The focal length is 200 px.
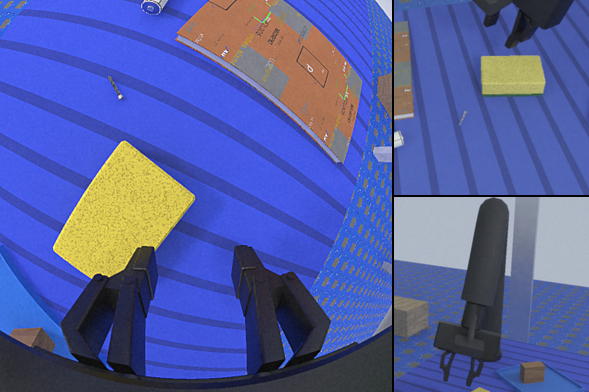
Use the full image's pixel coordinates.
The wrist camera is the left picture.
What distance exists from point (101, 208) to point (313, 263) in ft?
0.826

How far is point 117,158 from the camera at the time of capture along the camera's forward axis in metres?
0.124

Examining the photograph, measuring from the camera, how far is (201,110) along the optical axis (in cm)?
16.5

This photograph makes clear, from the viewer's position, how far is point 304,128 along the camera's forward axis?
0.189 metres

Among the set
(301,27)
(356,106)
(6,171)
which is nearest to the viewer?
(6,171)

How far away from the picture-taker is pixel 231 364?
22.0 cm

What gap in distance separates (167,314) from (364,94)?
0.426m

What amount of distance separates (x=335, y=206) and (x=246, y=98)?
0.177m

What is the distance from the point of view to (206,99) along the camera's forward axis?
6.47 inches

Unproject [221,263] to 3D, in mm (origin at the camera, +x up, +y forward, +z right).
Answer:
(-67, 189, 25)

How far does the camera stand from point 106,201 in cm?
12.6

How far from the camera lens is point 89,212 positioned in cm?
12.4

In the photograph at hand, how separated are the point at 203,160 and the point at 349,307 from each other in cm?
236.8

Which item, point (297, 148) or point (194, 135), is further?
point (297, 148)

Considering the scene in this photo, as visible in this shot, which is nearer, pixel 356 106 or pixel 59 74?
pixel 59 74

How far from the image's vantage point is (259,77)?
0.159 m

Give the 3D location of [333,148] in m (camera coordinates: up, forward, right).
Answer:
(0.056, 0.190, 0.161)
